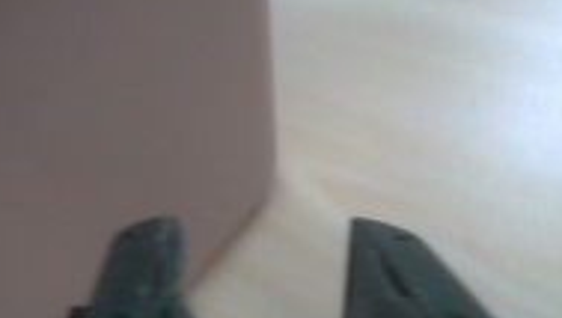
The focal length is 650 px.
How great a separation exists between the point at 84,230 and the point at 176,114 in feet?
0.13

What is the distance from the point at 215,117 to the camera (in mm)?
180

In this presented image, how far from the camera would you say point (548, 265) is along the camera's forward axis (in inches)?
7.87

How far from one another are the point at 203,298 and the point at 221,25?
82 millimetres

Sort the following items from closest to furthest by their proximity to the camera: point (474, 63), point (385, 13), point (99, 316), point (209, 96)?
point (99, 316) → point (209, 96) → point (474, 63) → point (385, 13)

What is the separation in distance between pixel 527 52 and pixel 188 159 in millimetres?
166

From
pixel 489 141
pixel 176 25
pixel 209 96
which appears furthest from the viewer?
pixel 489 141

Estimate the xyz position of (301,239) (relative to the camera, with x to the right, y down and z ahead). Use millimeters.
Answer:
(6, 26, 210)

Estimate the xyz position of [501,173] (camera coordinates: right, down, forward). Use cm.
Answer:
(7.3, 0.6, 22.8)

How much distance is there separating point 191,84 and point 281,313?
2.88 inches

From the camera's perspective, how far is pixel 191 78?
6.48 inches

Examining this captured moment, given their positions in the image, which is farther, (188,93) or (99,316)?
(188,93)

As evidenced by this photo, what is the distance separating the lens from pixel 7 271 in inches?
4.61

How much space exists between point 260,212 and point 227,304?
0.126 ft

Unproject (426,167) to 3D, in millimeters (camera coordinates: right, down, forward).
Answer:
(50, 4, 232)

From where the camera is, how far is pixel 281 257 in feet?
0.68

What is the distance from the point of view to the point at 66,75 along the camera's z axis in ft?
0.37

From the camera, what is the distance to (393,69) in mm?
274

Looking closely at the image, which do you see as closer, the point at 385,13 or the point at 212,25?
the point at 212,25

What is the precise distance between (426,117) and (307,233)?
71 millimetres

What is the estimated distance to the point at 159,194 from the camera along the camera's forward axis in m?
0.17

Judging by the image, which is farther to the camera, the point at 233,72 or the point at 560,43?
the point at 560,43

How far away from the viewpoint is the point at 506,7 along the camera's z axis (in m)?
0.30
